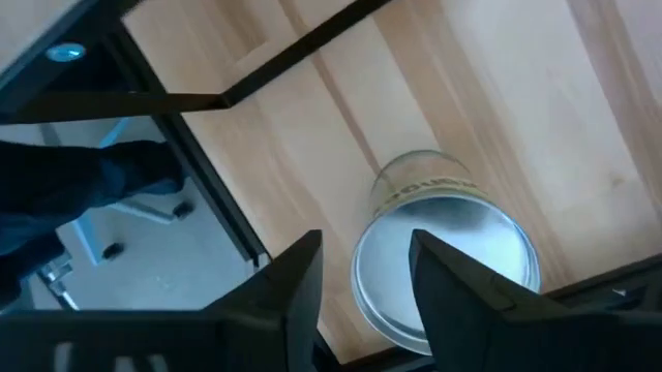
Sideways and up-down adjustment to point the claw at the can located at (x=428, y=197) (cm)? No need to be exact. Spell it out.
right by three centimetres, then up by one centimetre
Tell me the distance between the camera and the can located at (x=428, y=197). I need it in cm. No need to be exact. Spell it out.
thirteen centimetres
